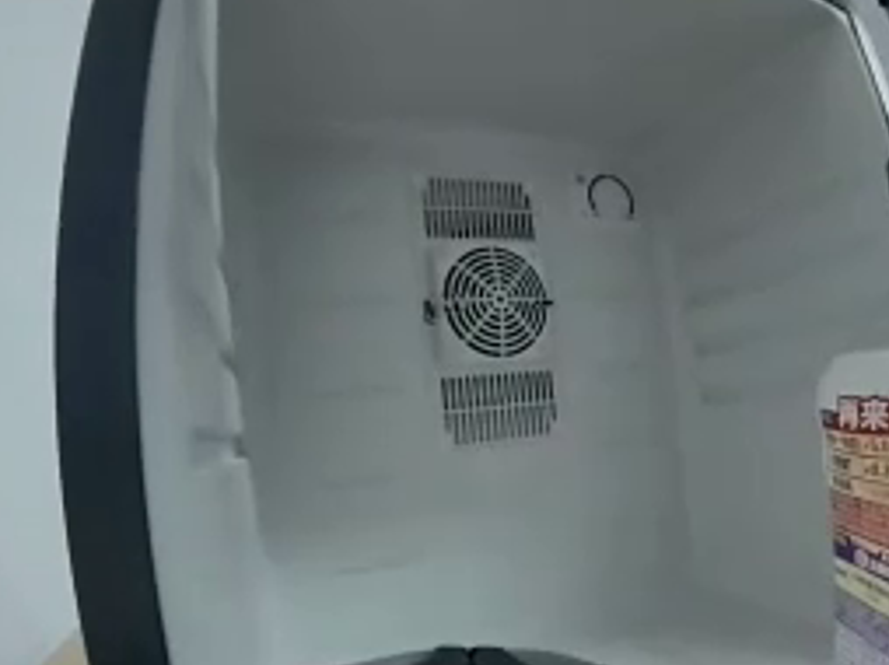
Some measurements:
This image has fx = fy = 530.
> Is the width of the small round fan grille above 200 millimeters? Return a boolean.
False
> How far into the scene is the small round fan grille, counting from the camera in millimeters? Reply in plain English.
Along the camera's viewing axis, the small round fan grille is 381 millimeters out.
